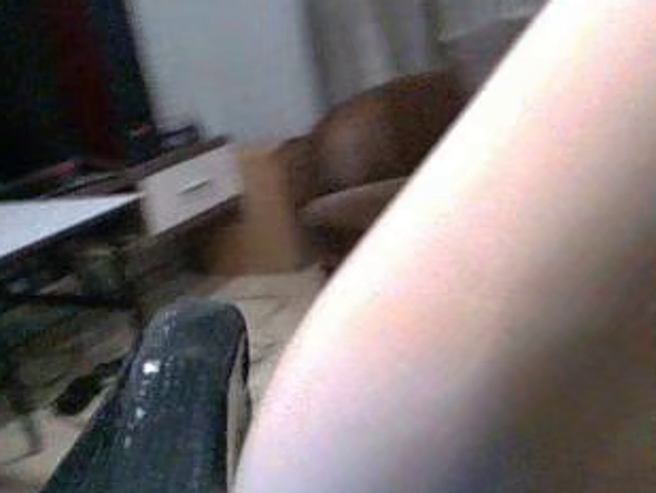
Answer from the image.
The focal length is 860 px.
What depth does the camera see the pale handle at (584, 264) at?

The pale handle at (584, 264) sits about 2.6 inches away.

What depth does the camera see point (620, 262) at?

Point (620, 262) sits about 2.6 inches away.

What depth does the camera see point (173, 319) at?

Point (173, 319) sits about 3.4 inches away.

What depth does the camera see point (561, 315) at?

Point (561, 315) sits about 2.6 inches away.

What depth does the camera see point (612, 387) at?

Point (612, 387) sits about 2.7 inches away.

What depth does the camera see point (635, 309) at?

Point (635, 309) sits about 2.6 inches away.

